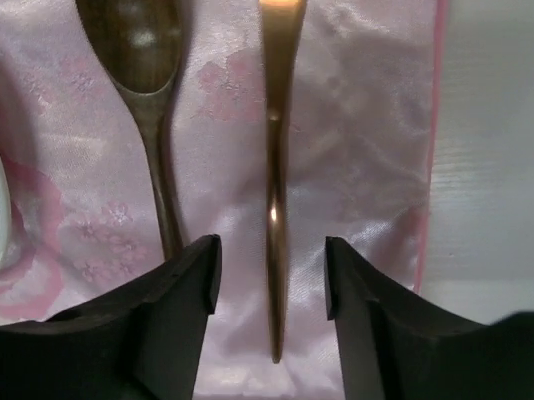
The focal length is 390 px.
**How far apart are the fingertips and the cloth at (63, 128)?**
3.7 inches

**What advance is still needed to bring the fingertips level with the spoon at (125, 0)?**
1.5 inches

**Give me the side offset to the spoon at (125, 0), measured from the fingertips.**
1.7 inches left

